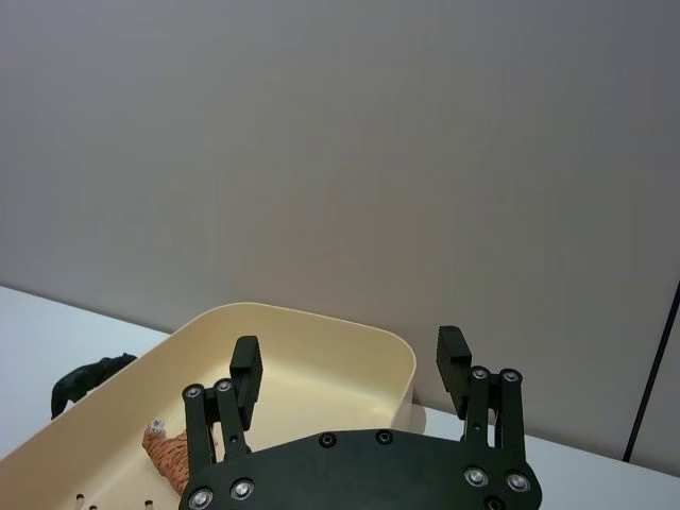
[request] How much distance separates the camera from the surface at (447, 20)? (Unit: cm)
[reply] ~27.3 cm
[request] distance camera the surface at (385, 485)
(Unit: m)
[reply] ~0.102 m
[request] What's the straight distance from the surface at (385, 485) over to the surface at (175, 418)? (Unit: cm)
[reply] ~38.4 cm
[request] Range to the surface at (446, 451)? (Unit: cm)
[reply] ~11.0 cm
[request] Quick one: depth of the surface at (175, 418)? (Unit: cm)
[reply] ~42.4 cm
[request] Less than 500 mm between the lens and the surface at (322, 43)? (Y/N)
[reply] Y
